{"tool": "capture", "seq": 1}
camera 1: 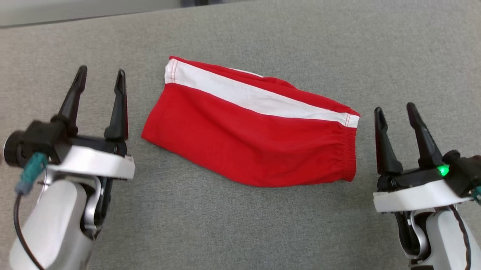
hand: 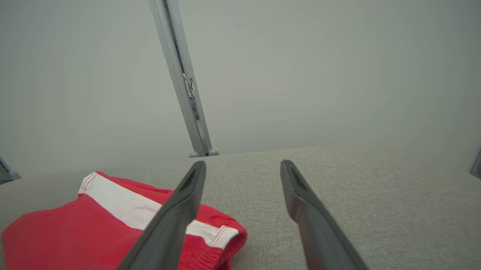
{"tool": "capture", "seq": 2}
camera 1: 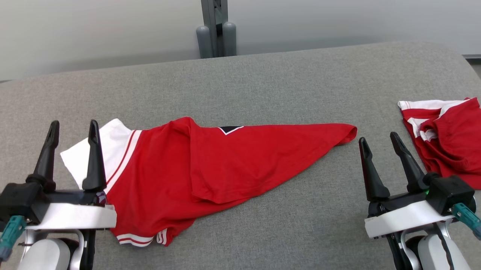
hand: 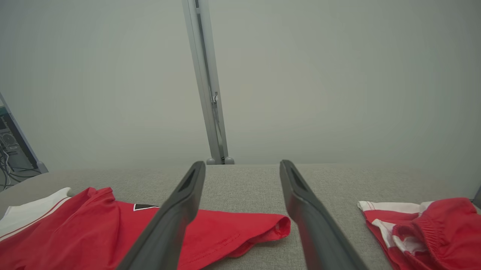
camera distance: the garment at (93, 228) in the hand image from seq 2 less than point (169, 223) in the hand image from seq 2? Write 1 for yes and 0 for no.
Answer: 0
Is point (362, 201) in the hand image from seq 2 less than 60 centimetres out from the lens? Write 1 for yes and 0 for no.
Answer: 1
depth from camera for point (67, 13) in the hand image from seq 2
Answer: Approximately 60.9 centimetres.
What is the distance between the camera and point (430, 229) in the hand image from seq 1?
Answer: About 18.2 centimetres.
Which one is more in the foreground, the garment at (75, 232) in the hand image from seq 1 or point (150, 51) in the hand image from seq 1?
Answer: That's the garment at (75, 232) in the hand image from seq 1.
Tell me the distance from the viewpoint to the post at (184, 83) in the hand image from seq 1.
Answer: Maybe 61.7 centimetres.
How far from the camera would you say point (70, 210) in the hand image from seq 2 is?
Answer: It's roughly 29.7 centimetres from the lens.
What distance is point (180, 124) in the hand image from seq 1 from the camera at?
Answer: 68.1 centimetres from the camera.
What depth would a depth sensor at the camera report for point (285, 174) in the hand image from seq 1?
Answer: Close to 9.4 centimetres.
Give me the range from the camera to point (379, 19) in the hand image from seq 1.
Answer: It's about 46.9 centimetres away.
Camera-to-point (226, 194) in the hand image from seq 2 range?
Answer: Around 34.3 centimetres.
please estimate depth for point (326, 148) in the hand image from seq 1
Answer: Roughly 37.3 centimetres.
